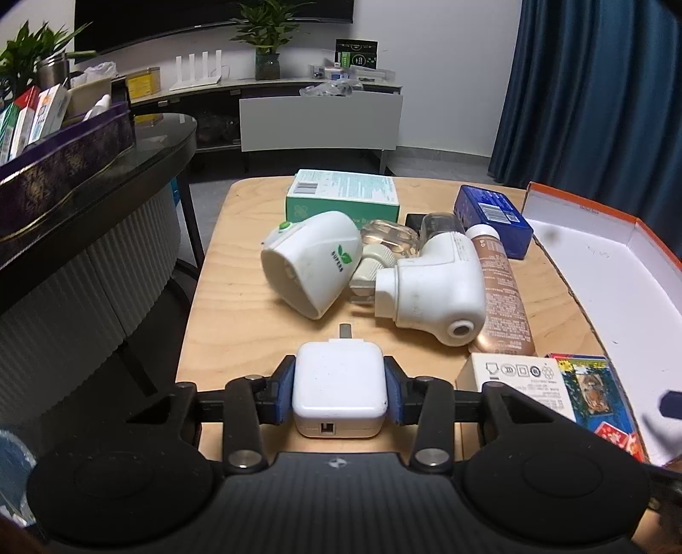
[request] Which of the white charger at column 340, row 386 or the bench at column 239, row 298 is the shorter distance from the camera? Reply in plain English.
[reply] That would be the white charger.
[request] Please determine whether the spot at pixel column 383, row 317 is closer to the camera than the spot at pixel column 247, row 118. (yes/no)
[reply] Yes
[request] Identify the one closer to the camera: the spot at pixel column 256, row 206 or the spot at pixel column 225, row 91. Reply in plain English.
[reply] The spot at pixel column 256, row 206, by the look of it.
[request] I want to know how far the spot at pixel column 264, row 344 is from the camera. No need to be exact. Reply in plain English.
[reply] I'd estimate 18 cm.
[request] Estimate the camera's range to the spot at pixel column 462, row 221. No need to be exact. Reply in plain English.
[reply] Around 30 cm.
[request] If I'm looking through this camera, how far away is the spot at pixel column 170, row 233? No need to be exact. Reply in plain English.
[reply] Approximately 44 cm.
